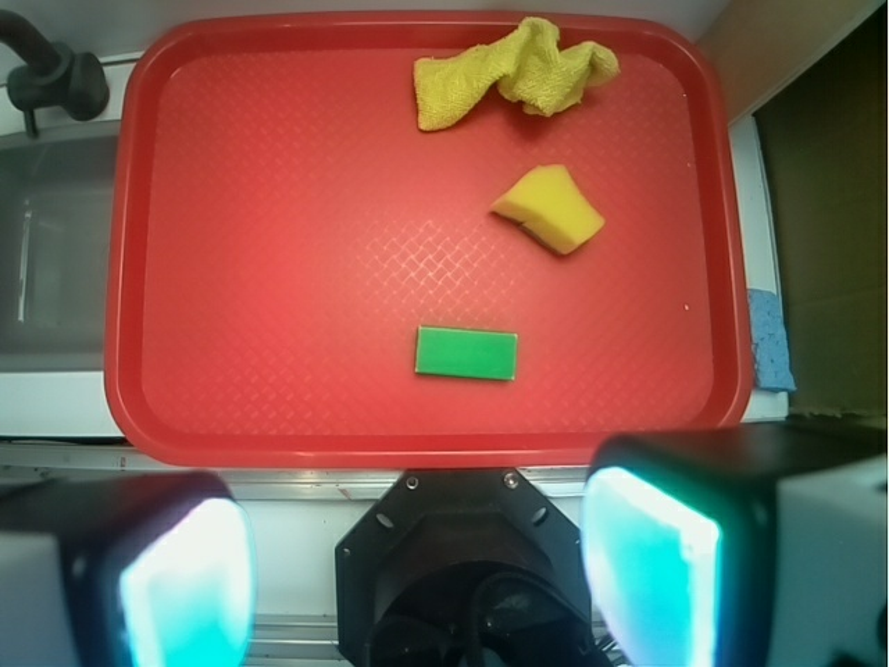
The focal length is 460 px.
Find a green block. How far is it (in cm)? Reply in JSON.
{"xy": [467, 353], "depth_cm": 28.3}
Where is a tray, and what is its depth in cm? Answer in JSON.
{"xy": [250, 278], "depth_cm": 29.8}
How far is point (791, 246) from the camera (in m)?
0.30
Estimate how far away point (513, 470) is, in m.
0.28
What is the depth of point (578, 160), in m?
0.31
